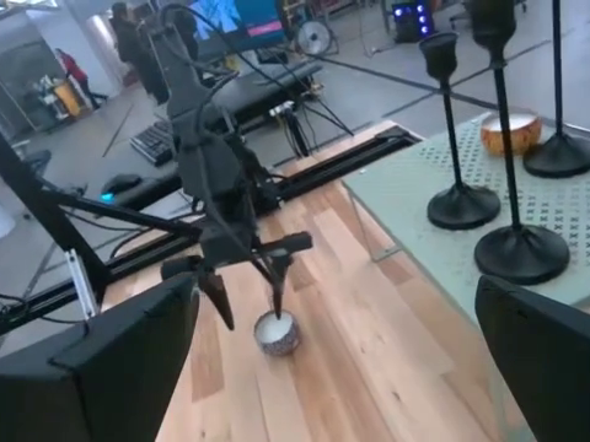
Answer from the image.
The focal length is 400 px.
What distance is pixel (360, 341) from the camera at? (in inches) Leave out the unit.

19.6

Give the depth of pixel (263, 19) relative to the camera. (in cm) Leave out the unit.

98.6

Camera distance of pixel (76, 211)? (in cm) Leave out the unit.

84.5

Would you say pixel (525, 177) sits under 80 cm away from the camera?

Yep

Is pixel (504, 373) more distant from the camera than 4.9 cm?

Yep

